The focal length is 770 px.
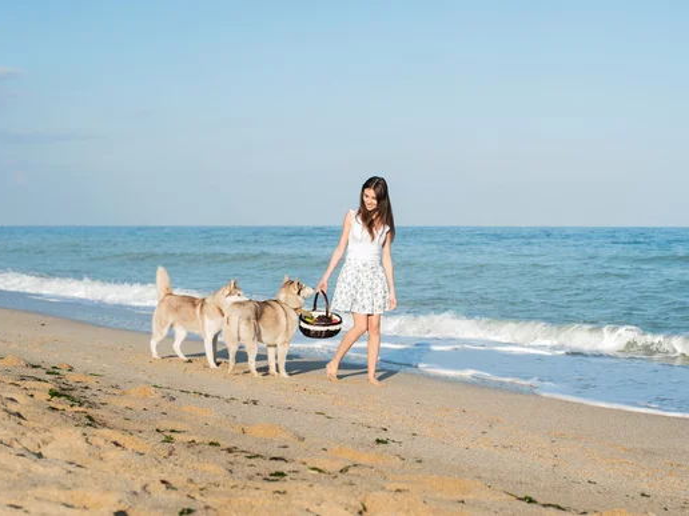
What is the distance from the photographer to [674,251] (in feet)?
103

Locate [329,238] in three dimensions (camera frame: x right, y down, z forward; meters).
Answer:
(-1.12, -1.46, 56.17)

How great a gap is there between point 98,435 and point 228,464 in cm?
84

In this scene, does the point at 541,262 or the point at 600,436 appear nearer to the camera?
the point at 600,436

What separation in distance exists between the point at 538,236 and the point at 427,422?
47563mm

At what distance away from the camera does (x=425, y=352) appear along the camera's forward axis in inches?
453

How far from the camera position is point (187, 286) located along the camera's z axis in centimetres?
2313

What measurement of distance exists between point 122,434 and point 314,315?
4238mm

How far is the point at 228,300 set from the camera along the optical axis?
8905mm

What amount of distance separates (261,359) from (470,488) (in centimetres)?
650

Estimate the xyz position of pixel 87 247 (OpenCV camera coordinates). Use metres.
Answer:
(-14.91, -0.62, 44.94)

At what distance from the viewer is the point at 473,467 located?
491 centimetres

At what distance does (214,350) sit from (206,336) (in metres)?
0.27

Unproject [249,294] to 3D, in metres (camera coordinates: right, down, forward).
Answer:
(-2.51, 0.95, 20.29)

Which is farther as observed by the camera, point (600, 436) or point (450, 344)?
point (450, 344)

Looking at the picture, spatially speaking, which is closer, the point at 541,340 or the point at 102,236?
the point at 541,340

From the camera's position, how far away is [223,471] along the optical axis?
4.11 m

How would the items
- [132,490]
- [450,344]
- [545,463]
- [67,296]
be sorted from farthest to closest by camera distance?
[67,296] > [450,344] > [545,463] > [132,490]

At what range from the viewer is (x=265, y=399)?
7.17 m

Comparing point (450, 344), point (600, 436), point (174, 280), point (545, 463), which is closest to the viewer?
point (545, 463)

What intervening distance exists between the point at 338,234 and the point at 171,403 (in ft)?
189

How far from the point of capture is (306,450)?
495 cm

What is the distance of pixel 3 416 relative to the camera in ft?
15.5
